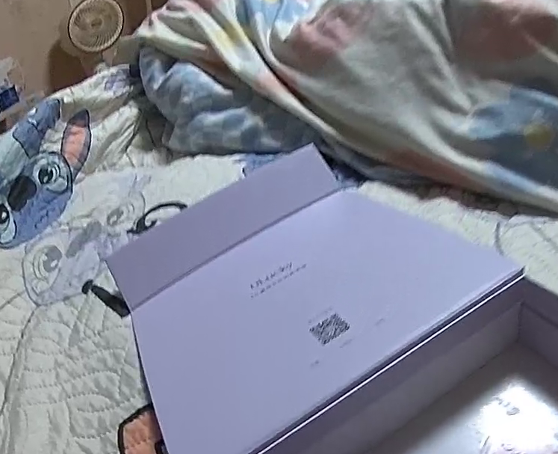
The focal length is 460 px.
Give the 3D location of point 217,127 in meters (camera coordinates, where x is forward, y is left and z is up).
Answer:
(0.608, 0.086, 0.135)

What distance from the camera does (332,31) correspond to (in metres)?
0.530

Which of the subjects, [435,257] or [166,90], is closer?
[435,257]

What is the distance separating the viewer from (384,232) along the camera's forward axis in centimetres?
32.7

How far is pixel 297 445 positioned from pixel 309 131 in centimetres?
41.4

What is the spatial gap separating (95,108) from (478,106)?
0.558m

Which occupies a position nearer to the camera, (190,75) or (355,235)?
(355,235)

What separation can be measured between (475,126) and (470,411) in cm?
28.6

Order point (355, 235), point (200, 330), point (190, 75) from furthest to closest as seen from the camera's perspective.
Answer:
point (190, 75) → point (355, 235) → point (200, 330)

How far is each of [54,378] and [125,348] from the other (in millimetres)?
72

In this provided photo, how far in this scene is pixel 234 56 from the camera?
622 mm

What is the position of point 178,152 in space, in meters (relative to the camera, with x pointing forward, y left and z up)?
(0.672, 0.152, 0.115)

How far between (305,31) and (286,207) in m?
0.273

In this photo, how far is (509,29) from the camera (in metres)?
0.387

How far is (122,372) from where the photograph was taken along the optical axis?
0.327 meters

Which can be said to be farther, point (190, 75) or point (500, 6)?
point (190, 75)

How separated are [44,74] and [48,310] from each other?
154.4 cm

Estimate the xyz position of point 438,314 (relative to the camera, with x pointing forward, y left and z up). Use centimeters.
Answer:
(22.9, -8.4, -4.5)

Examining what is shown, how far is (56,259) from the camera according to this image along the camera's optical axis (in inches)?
19.33

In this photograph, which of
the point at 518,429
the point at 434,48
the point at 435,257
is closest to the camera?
the point at 518,429

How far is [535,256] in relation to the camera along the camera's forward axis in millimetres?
316

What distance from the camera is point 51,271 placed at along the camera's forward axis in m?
0.473

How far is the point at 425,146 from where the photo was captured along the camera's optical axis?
433 mm
